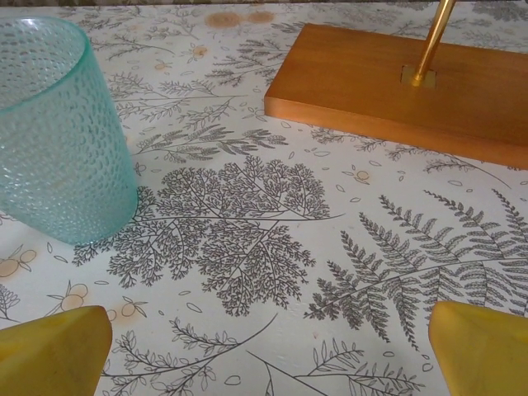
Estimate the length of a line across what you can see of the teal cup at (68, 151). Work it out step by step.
True span ≈ 10.9 cm
Edges: (68, 22), (68, 242)
Span in the image = 242 - 22 = 220 px
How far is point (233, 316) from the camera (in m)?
0.159
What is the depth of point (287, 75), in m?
0.252
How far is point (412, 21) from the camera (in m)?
0.341
